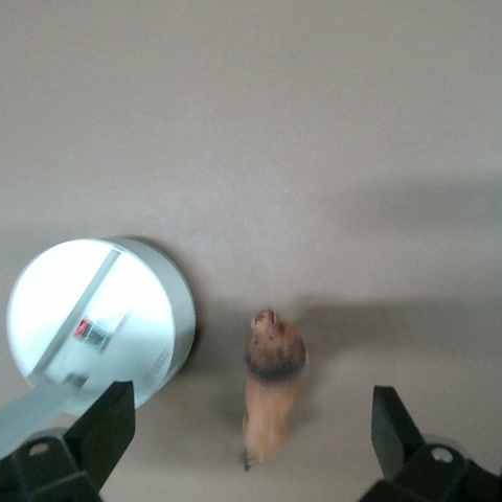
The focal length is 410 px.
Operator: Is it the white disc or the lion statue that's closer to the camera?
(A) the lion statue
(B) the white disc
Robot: A
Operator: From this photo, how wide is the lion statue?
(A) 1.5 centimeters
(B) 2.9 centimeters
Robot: B
